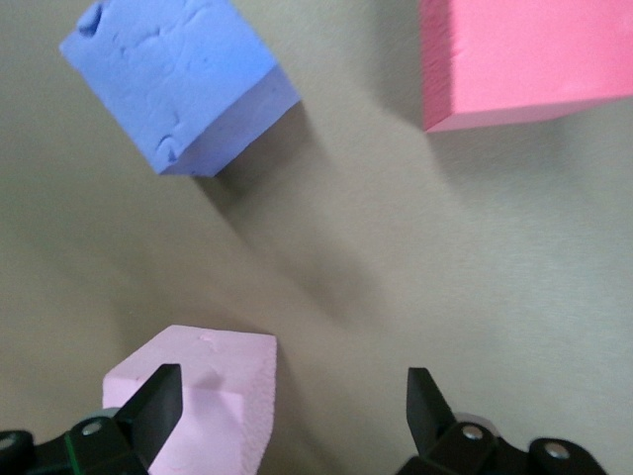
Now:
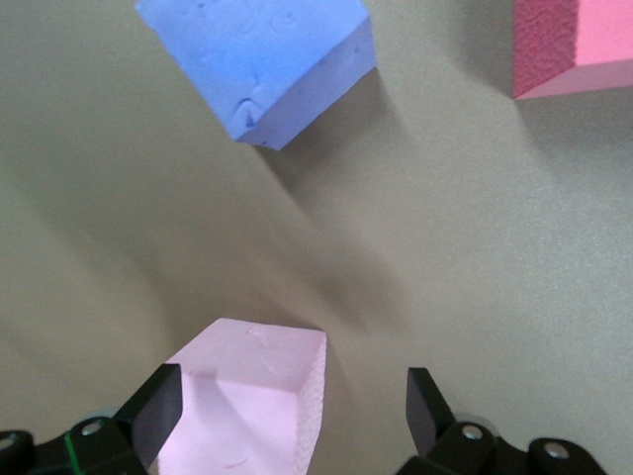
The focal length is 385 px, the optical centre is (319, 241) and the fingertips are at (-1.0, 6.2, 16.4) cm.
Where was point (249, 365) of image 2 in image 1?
[199, 369]
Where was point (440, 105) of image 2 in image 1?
[360, 136]
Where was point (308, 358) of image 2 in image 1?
[257, 361]
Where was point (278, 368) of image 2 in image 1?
[227, 371]
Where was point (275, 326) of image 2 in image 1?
[226, 331]
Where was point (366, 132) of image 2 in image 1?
[293, 160]
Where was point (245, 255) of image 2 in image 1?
[187, 271]
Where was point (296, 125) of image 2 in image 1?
[224, 155]
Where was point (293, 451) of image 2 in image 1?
[239, 451]
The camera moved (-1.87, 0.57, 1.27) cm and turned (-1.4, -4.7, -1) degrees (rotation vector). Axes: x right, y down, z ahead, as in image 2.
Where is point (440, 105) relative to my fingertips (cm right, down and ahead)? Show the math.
Same point in image 1: (360, 136)
Lens distortion: small
Corrected for the turn = (360, 136) rotated by (1.4, 4.7, 1) degrees = (395, 125)
Shift in x = 395 - 440 = -45 px
Pixels from centre = 395 - 319 = 76 px
Depth = (focal length * move right - pixels from centre * move ahead) / shift = (385 * (-1.87) - 76 * 1.27) / (-45) = (-719.95 - 96.52) / (-45) = -816.47 / (-45) = 18.1 cm
Right of the camera = (x - centre x) * depth / focal length = (440 - 319) * 18.1 / 385 = 5.7 cm
Down from the camera = (y - centre y) * depth / focal length = (105 - 241) * 18.1 / 385 = -6.4 cm
Offset = (right, down, depth) - fingertips = (5.7, -6.4, 18.1) - (-1.0, 6.2, 16.4) = (6.7, -12.6, 1.7) cm
Is that point where the fingertips would close? no
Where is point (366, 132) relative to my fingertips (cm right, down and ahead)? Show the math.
Same point in image 1: (293, 160)
Lens distortion: small
Corrected for the turn = (293, 160) rotated by (1.4, 4.7, 1) degrees = (326, 150)
Shift in x = 326 - 366 = -40 px
Pixels from centre = 326 - 319 = 7 px
Depth = (focal length * move right - pixels from centre * move ahead) / shift = (385 * (-1.87) - 7 * 1.27) / (-40) = (-719.95 - 8.89) / (-40) = -728.84 / (-40) = 18.2 cm
Right of the camera = (x - centre x) * depth / focal length = (366 - 319) * 18.2 / 385 = 2.2 cm
Down from the camera = (y - centre y) * depth / focal length = (132 - 241) * 18.2 / 385 = -5.2 cm
Offset = (right, down, depth) - fingertips = (2.2, -5.2, 18.2) - (-1.0, 6.2, 16.4) = (3.2, -11.4, 1.8) cm
Is that point where the fingertips would close? no
